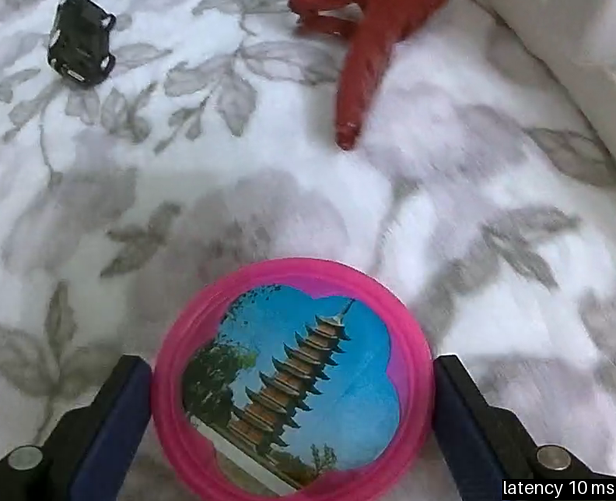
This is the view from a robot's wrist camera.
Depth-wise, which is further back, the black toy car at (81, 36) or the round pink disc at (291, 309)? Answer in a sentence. The black toy car is further.
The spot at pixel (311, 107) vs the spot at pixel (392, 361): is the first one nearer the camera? No.
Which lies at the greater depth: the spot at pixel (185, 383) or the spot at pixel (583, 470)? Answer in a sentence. My answer is the spot at pixel (185, 383).
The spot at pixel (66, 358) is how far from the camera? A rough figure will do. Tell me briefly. Close to 144 mm.
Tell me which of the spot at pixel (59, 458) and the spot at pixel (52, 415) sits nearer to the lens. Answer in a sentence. The spot at pixel (59, 458) is the nearer one.
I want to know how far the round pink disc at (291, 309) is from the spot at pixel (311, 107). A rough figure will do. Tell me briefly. 87 mm
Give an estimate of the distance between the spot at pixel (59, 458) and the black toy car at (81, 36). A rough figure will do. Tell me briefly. ~206 mm
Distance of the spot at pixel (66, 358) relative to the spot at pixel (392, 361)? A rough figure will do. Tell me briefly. Around 107 mm, point to point.
